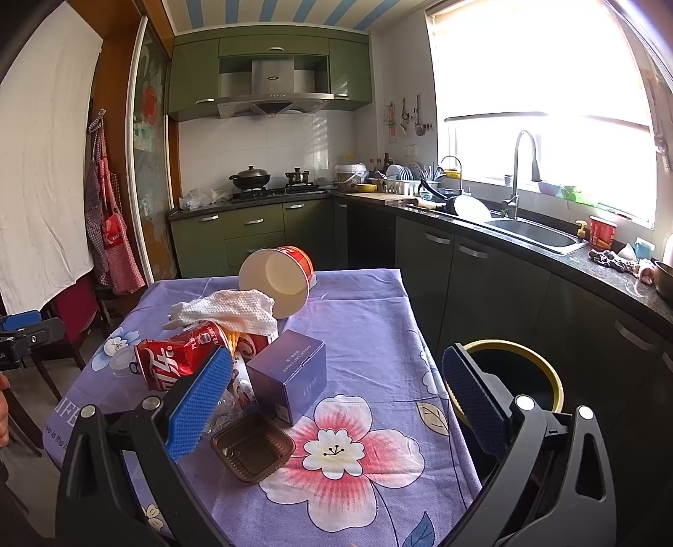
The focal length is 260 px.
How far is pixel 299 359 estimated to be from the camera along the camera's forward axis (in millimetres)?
293

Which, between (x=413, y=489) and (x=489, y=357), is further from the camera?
(x=489, y=357)

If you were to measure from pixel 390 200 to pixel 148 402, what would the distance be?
1.388 metres

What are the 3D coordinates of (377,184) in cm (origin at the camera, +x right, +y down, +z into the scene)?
(31.5, -67.2, 179.7)

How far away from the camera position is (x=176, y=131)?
69.56 inches

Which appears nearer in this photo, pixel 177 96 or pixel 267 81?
pixel 177 96

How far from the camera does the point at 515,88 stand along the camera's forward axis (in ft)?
2.819

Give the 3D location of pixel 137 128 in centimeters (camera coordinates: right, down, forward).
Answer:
(-113.5, -85.9, 98.2)

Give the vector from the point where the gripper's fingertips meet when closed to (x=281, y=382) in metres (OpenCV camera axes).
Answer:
(-0.059, 0.077, 0.133)

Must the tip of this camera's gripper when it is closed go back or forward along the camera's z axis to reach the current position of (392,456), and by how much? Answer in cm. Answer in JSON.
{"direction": "forward", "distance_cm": 11.1}

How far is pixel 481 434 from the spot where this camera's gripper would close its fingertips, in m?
0.081

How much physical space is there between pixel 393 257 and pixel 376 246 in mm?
186

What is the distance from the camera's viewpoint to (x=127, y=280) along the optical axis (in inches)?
45.52

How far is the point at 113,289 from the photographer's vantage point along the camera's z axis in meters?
1.142

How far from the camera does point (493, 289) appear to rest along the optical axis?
2.391 ft

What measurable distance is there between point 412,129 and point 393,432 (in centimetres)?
200.4

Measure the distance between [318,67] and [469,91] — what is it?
152.6 cm

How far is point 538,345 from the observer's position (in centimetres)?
56.4

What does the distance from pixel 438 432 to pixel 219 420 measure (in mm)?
282

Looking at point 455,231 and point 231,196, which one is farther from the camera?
point 231,196

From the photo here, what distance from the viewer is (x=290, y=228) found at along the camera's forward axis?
6.731 feet

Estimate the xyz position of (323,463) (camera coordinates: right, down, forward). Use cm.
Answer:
(-1.2, 20.9, 23.7)

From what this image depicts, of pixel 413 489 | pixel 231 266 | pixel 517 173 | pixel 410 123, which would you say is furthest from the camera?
pixel 231 266

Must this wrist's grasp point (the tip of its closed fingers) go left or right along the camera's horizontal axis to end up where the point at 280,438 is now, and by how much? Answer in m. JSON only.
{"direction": "left", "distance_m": 0.066}

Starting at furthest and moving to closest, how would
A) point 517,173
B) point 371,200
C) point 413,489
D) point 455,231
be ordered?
point 371,200 > point 517,173 > point 455,231 > point 413,489

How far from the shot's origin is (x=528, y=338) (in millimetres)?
600

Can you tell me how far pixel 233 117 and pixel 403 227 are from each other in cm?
194.4
